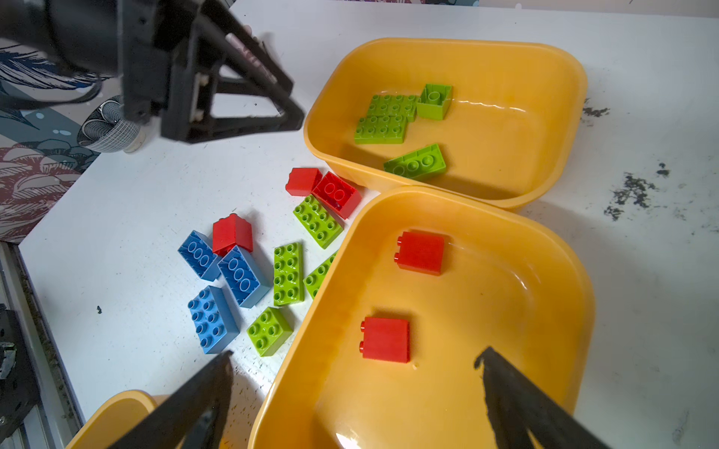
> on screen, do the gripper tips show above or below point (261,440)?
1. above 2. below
1
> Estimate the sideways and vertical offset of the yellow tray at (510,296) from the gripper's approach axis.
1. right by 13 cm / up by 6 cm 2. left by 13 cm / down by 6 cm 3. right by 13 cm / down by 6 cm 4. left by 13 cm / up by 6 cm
3
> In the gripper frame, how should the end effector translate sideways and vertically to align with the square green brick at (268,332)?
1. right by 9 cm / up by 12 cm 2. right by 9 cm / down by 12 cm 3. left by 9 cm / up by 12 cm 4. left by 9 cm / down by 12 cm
4
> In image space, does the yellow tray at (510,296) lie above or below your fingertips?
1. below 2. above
2
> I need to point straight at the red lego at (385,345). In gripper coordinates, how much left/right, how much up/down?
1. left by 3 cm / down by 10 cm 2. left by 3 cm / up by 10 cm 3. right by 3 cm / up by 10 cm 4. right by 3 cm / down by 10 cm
4
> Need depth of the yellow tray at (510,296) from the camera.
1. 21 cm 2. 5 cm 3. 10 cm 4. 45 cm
1
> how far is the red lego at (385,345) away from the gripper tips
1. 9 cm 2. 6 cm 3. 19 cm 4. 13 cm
4
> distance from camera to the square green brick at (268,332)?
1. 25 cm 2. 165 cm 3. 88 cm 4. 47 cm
1
